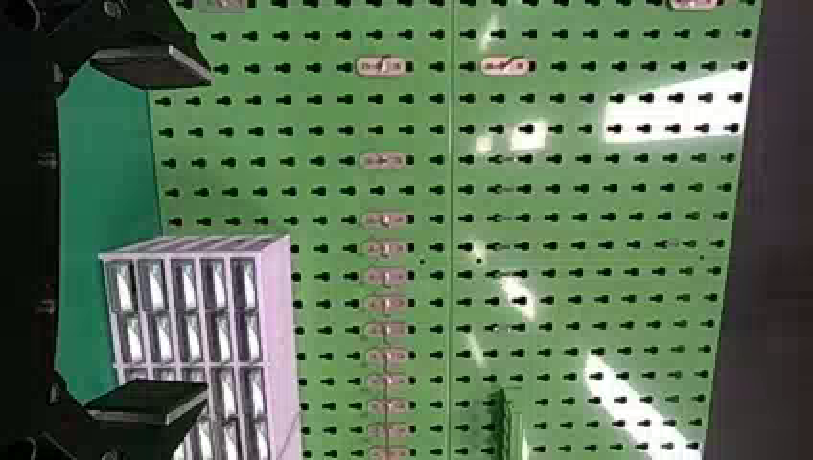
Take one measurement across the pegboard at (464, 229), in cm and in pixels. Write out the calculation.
Actual span ≈ 98.8 cm
Endpoints: (165, 229), (731, 229)
Apparent span = 731 - 165 = 566 px
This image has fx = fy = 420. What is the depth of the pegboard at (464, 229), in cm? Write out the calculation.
Distance = focal length · actual span / apparent span = 420 · 98.8 / 566 = 73.3 cm
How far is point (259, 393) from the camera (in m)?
0.590
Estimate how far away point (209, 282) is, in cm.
57.7
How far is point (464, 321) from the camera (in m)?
0.744
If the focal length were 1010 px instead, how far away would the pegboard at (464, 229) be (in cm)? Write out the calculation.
Distance = focal length · actual span / apparent span = 1010 · 98.8 / 566 = 176.3 cm
